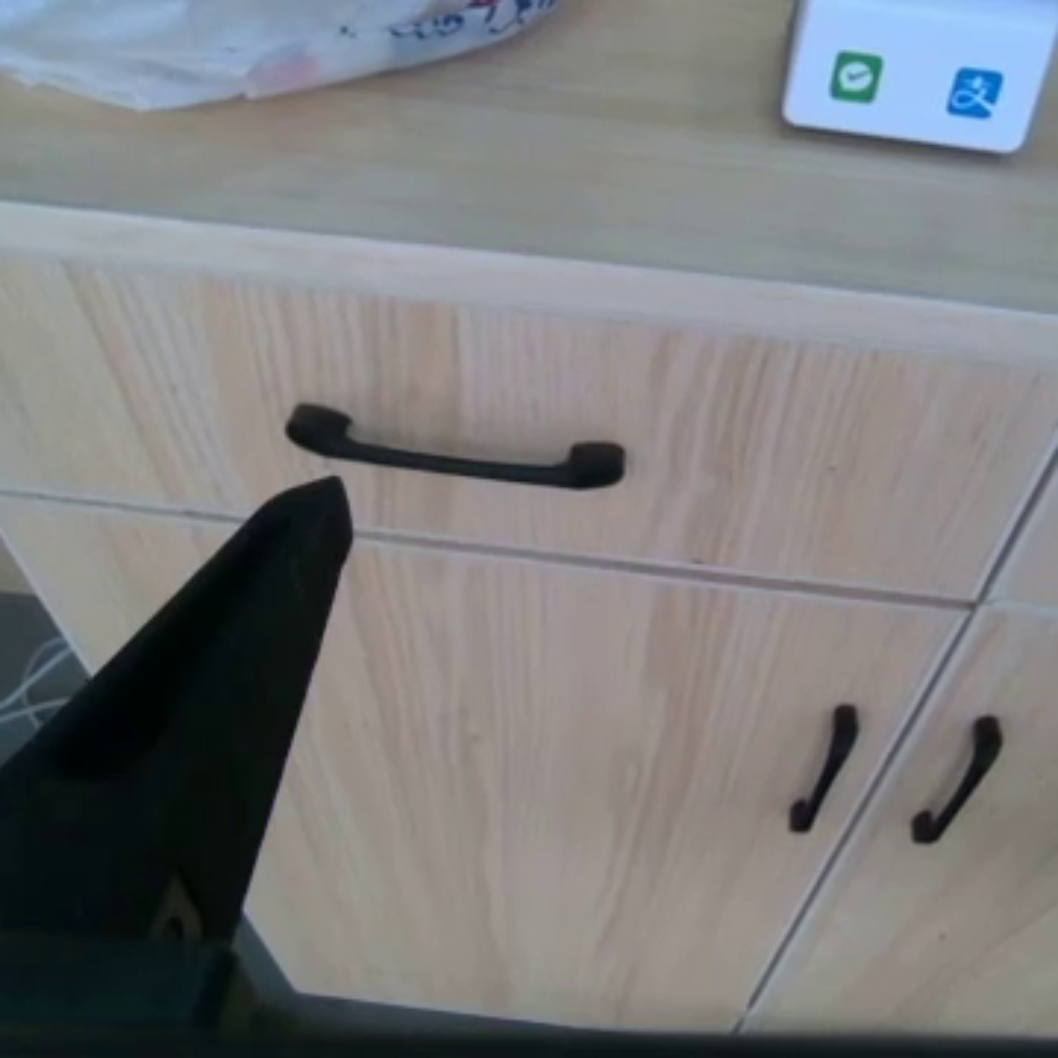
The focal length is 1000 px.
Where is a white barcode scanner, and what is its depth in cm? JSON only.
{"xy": [924, 69], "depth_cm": 36.4}
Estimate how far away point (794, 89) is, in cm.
37.2
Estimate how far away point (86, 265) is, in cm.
33.1
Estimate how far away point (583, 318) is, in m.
0.326
